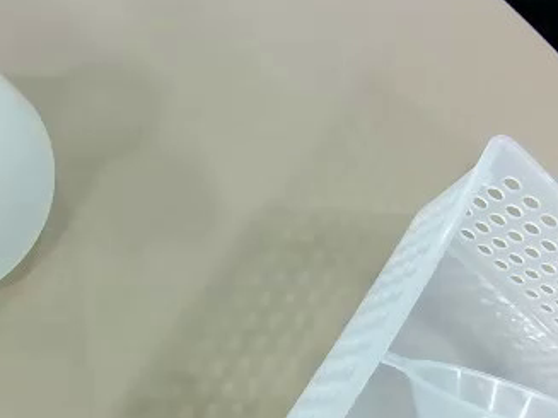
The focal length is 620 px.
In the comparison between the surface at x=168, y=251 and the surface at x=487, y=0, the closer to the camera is the surface at x=168, y=251.
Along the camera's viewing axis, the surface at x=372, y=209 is 0.298m out.
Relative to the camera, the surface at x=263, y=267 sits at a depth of 0.275m.
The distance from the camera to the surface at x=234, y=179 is 0.281m.
